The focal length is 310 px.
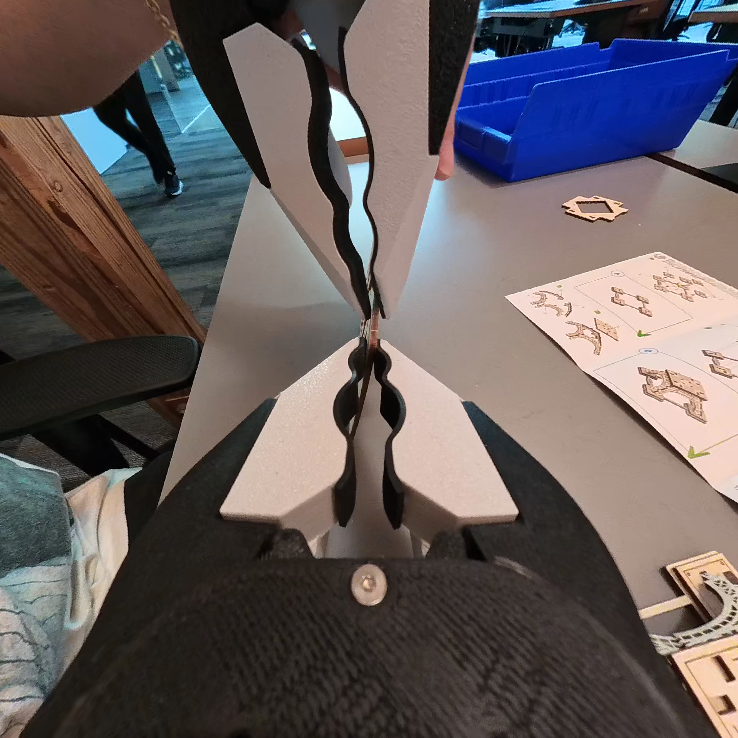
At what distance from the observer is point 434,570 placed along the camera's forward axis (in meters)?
0.05

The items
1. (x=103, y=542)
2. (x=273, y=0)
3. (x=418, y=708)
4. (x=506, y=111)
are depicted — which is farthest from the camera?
(x=506, y=111)

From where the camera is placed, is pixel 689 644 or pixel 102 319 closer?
pixel 689 644

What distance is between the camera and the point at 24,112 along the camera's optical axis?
0.22 meters

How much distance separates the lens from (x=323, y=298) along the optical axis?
0.960ft

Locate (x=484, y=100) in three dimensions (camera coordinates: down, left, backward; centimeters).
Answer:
(-44.0, -18.9, -50.7)

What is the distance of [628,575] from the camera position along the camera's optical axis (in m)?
0.14

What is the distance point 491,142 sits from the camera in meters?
0.41

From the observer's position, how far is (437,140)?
9.8 cm

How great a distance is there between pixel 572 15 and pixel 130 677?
361.4 cm

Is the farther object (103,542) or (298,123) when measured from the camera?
(103,542)

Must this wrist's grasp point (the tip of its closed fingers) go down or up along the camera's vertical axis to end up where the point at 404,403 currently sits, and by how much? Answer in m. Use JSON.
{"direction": "down", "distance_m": 0.025}

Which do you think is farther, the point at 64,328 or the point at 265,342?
the point at 64,328

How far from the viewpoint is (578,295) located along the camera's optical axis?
0.855 ft

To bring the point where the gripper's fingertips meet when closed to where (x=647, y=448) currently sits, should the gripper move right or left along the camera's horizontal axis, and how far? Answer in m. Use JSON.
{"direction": "right", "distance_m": 0.156}

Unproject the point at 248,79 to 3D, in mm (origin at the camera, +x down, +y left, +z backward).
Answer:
(-93, 39, -100)

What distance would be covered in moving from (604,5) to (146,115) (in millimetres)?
3309

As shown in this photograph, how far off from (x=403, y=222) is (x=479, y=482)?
9.1 centimetres

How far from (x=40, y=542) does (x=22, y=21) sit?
0.29 m

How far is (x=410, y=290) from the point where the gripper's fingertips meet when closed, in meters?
0.15

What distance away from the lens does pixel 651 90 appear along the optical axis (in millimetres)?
369

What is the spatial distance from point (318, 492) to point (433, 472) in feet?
0.09

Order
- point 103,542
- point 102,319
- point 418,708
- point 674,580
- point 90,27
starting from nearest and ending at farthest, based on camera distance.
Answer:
1. point 418,708
2. point 674,580
3. point 90,27
4. point 103,542
5. point 102,319

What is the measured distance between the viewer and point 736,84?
1.49 metres

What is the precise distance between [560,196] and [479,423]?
426 mm

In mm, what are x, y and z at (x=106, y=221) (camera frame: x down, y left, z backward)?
(-300, 532, -628)

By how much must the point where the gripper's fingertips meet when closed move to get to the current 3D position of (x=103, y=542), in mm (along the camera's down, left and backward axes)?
(143, 196, -76)
